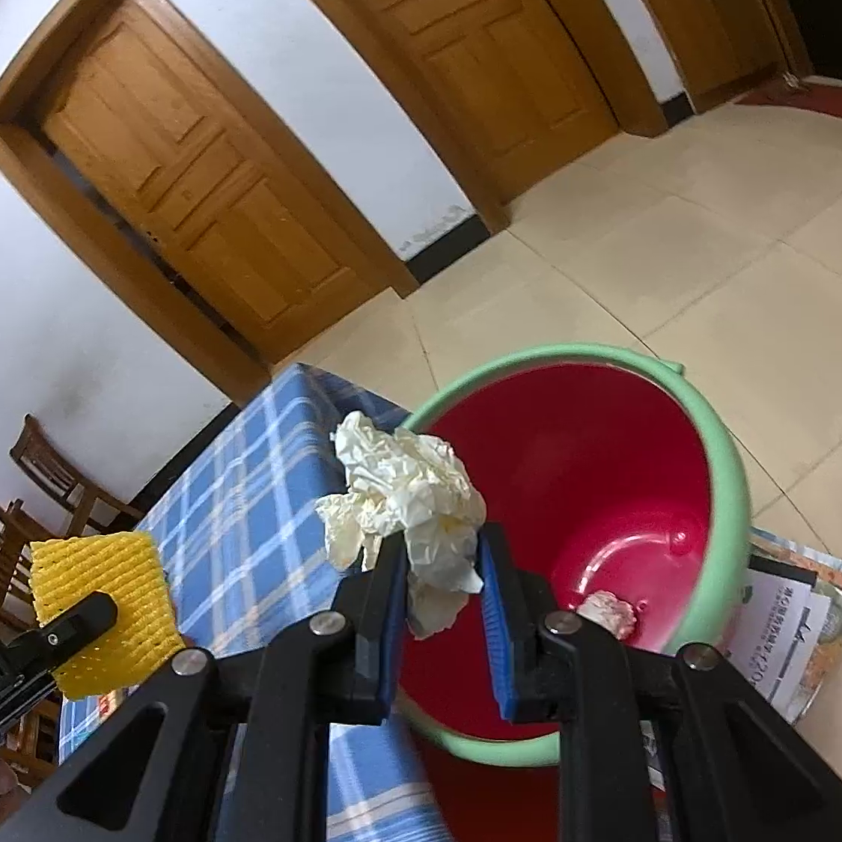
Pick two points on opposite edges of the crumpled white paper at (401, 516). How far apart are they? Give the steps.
Actual span ≈ 3.6 cm
Edges: (363, 563), (455, 454)
Span in pixels = sqrt((455 - 363)^2 + (563 - 454)^2) = 143 px
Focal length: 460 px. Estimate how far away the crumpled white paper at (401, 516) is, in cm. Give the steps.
Depth = focal length * actual span / span in pixels = 460 * 3.6 / 143 = 11.6 cm
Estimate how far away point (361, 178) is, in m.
1.516
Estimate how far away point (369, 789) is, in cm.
14.8
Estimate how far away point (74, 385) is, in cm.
169.9
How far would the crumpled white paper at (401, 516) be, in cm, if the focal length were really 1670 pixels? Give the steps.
Depth = focal length * actual span / span in pixels = 1670 * 3.6 / 143 = 42.0 cm
